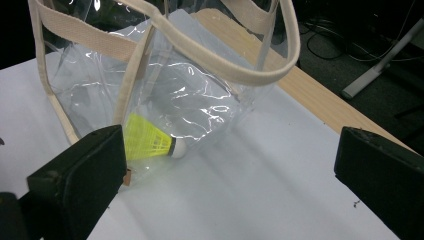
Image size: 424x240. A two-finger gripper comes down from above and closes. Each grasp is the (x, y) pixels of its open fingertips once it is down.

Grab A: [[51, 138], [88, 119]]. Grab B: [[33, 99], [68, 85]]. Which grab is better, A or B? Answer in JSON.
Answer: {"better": "A", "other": "misses"}

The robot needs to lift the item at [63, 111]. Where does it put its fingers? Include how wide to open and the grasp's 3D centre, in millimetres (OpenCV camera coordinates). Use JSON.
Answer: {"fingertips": [[50, 137], [88, 118]], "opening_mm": 54, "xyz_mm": [-201, 11, 307]}

